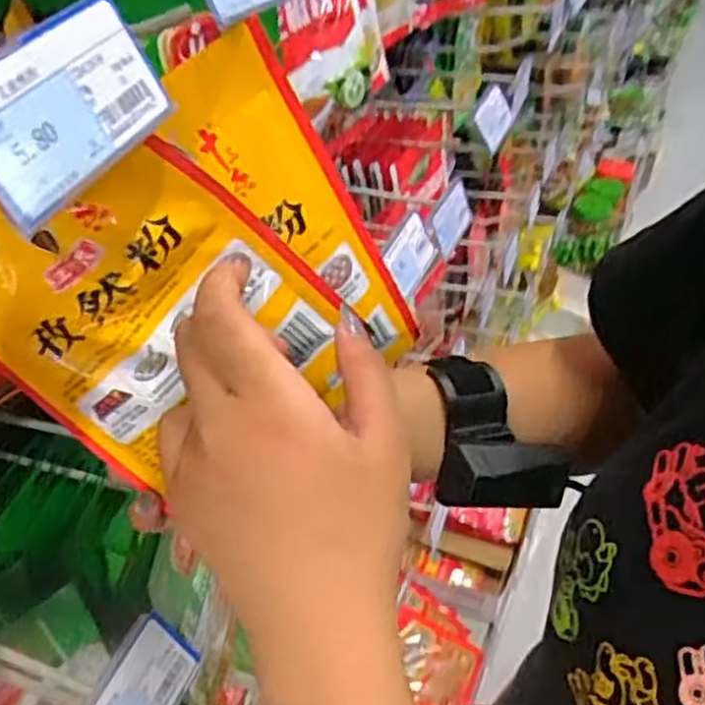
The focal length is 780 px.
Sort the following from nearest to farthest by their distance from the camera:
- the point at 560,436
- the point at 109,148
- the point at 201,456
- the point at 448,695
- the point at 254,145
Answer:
the point at 109,148
the point at 201,456
the point at 254,145
the point at 560,436
the point at 448,695

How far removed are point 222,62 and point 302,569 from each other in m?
0.187

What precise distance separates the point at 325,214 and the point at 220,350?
10.6cm

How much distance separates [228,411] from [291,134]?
0.417ft

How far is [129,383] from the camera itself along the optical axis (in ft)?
0.988

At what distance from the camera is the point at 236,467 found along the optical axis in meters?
0.253

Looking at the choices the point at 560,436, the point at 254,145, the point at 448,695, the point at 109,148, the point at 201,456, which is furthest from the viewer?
the point at 448,695

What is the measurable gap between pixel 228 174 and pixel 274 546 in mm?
150

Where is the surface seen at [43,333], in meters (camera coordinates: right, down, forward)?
(-0.116, -0.007, 0.287)

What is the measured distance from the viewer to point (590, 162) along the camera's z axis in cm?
236.4

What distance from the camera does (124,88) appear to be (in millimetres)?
244

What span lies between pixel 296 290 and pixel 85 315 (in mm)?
83

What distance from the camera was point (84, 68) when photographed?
0.232 m

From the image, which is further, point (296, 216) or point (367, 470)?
point (296, 216)

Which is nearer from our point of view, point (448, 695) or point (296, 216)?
point (296, 216)

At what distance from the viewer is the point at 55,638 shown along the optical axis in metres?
0.451

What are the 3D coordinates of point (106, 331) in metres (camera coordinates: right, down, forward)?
(-0.092, -0.008, 0.289)

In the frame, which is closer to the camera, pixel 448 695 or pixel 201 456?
pixel 201 456

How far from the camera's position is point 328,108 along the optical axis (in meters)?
0.614

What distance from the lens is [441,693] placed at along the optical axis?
123.4 cm

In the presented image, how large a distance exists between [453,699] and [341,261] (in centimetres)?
105.3

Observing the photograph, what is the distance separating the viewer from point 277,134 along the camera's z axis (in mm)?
319

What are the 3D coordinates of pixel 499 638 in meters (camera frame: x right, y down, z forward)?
(0.250, 0.490, 1.328)
